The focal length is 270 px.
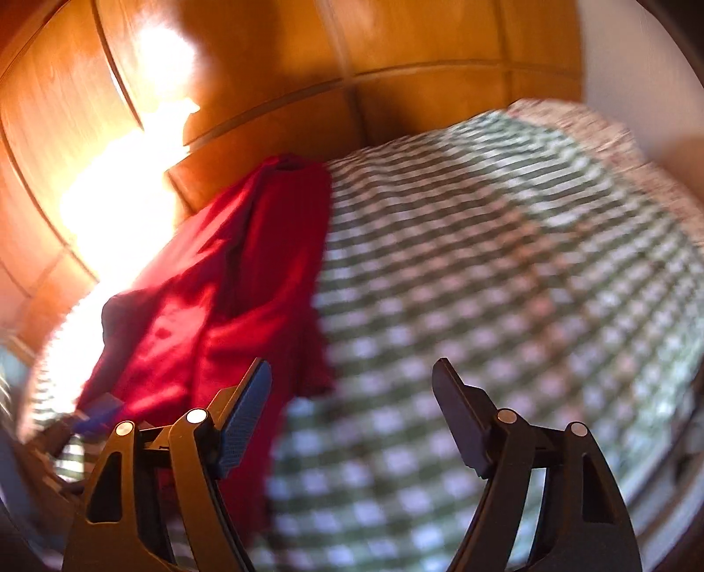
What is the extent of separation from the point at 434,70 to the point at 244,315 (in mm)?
573

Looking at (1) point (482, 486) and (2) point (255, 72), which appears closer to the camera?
(1) point (482, 486)

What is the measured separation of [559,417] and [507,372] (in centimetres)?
5.5

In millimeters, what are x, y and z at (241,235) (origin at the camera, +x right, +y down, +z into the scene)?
(-121, -63, 279)

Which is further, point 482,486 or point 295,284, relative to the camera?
point 295,284

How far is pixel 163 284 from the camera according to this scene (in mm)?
273

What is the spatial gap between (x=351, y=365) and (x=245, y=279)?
0.12m

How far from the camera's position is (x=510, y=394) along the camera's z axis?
0.15m

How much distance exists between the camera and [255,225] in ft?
0.90

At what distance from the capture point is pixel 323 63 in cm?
35.6

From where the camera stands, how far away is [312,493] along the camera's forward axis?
5.48 inches

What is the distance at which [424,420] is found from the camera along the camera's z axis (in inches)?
6.26

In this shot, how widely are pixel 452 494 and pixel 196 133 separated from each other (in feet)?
2.00

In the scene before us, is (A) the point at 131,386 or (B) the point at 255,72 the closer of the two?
(A) the point at 131,386

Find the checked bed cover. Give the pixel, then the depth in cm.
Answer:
[484,264], 23.3 cm

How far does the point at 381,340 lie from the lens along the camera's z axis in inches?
8.10

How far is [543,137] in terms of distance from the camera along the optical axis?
356 mm

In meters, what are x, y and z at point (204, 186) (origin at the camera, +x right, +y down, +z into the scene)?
(-0.299, -0.218, 0.467)

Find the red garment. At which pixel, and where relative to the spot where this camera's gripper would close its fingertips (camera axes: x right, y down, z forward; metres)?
(229, 299), offset (-0.109, -0.030, 0.096)
